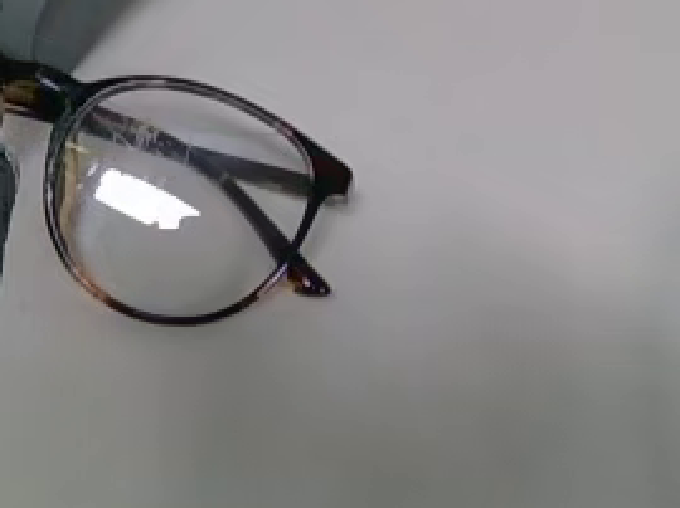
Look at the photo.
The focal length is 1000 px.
Prompt: What's the depth to the surface at (268, 363)?
Response: 7.6 in

Prompt: State how much farther from the camera the surface at (404, 177) is than the surface at (154, 443).
Response: 1.9 in

Prompt: Measure how far the surface at (404, 177) and the surface at (268, 363) are from each other.
Response: 2.3 in

Prompt: what depth is the surface at (416, 315) at
Response: 8.0 in

Prompt: is the camera less than 4.6 in away from the surface at (86, 149)
Response: no

Prompt: How far do you reckon the surface at (86, 149) is from the surface at (368, 463)?
Response: 3.6 in

Prompt: Judge whether the surface at (454, 453) lies more than 5 in away from the camera.
Response: yes

